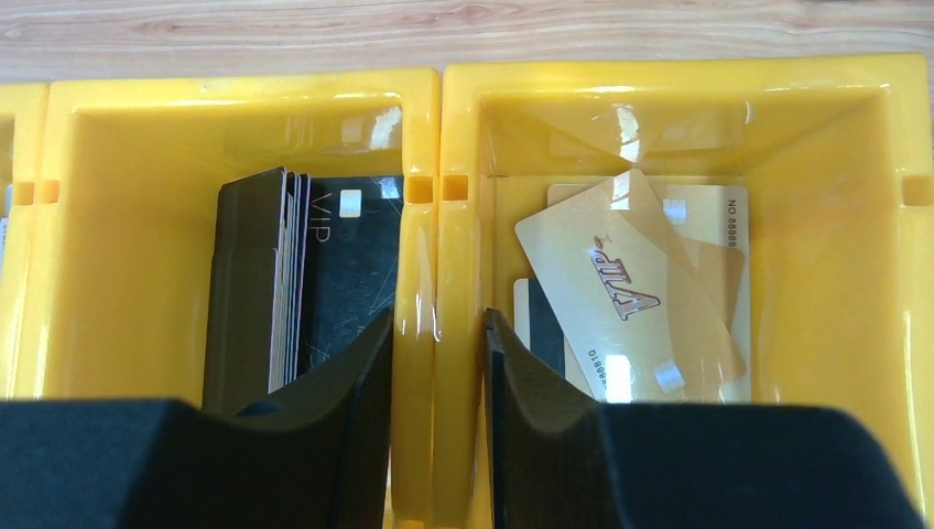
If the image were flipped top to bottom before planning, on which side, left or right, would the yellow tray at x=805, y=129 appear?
right
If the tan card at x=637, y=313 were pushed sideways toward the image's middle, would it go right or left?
left
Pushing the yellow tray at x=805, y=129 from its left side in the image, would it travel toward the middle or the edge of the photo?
the edge
